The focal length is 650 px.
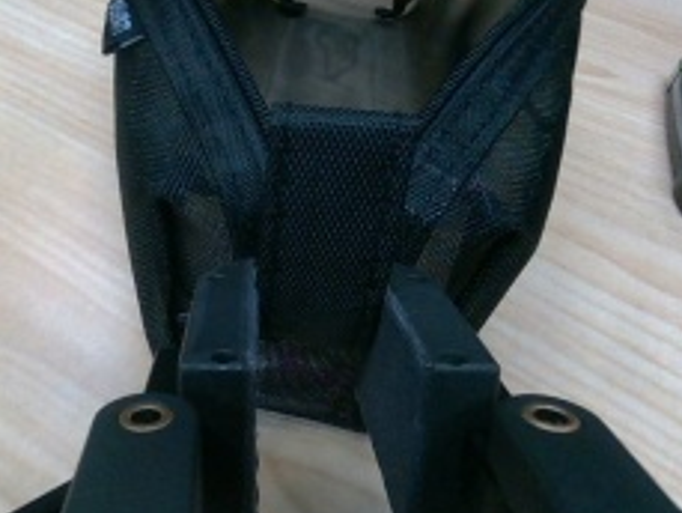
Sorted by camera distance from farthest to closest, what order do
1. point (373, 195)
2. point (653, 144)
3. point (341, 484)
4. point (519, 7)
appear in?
point (653, 144)
point (341, 484)
point (519, 7)
point (373, 195)

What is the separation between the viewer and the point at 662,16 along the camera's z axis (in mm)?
331

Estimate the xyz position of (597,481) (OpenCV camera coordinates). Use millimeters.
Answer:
(24, 21, 64)

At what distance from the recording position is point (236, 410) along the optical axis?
7.2 cm

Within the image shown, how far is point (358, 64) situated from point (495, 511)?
8.04 inches

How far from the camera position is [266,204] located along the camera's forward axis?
3.41 inches

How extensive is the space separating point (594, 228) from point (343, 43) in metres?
0.12

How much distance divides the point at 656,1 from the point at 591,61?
0.09 meters

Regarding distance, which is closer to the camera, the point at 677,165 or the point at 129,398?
the point at 129,398

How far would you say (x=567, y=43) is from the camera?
115 mm

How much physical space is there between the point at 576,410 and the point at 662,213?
0.17 metres

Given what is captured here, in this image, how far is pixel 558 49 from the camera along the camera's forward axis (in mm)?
112

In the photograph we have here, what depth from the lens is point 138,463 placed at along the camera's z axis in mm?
60

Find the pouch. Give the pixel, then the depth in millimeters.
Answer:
(338,198), 87 millimeters

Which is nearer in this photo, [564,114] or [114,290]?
[564,114]

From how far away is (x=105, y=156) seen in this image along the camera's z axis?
0.19 m

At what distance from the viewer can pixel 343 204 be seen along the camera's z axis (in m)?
0.09

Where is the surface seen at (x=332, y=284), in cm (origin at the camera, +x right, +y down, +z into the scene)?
(-0.2, 0.4, 9.2)
